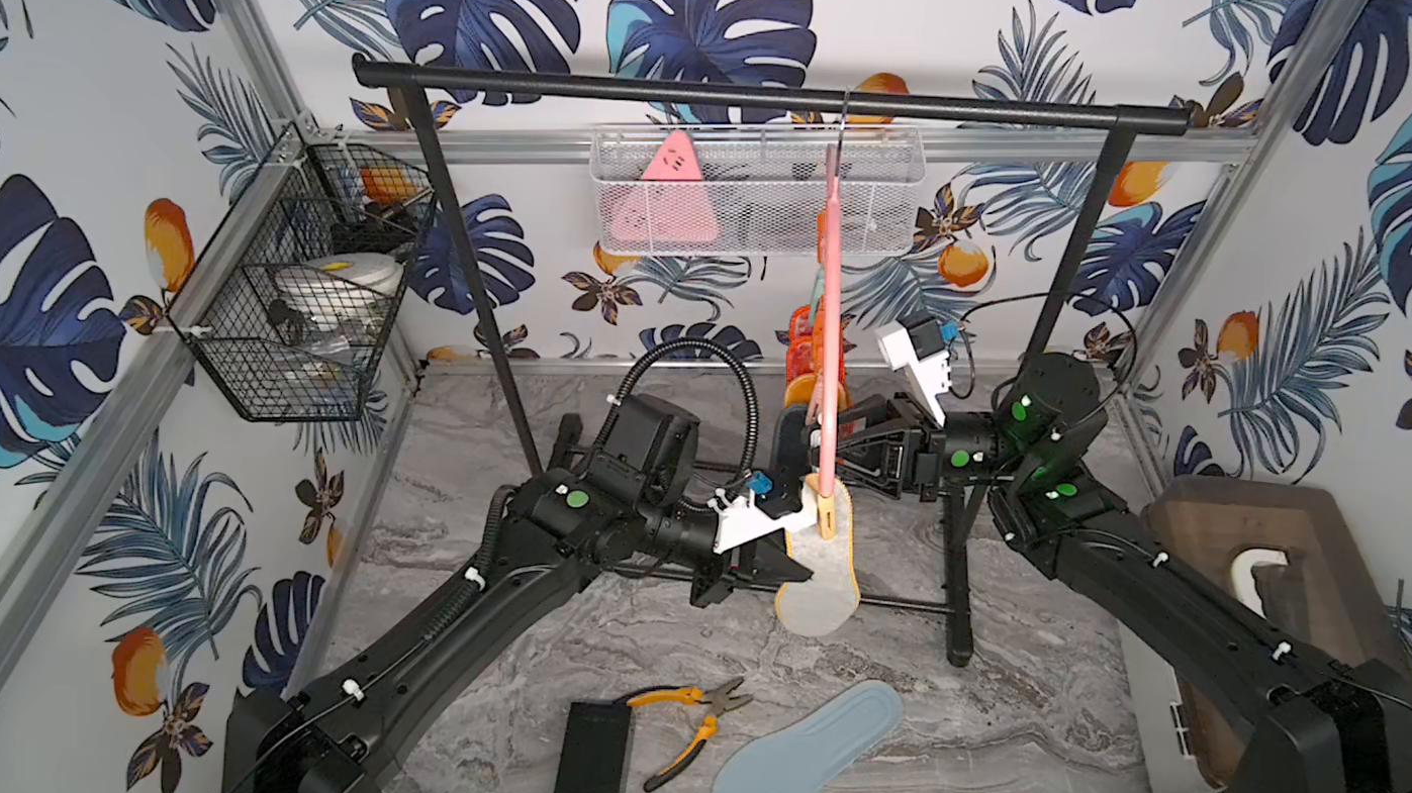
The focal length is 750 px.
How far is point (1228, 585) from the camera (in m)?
0.761
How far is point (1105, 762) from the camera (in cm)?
85.2
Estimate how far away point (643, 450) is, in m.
0.584
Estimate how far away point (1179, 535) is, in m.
0.816
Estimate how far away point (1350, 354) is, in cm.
82.1
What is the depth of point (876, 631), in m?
0.953
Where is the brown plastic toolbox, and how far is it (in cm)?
(1295, 556), 81.9 cm
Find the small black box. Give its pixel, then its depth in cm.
(593, 747), 82.6 cm
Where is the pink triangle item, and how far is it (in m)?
(669, 205), 0.889 m
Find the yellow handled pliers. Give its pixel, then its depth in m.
(721, 699), 0.884 m
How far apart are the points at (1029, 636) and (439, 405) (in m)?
0.924
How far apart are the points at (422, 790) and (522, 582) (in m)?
0.484
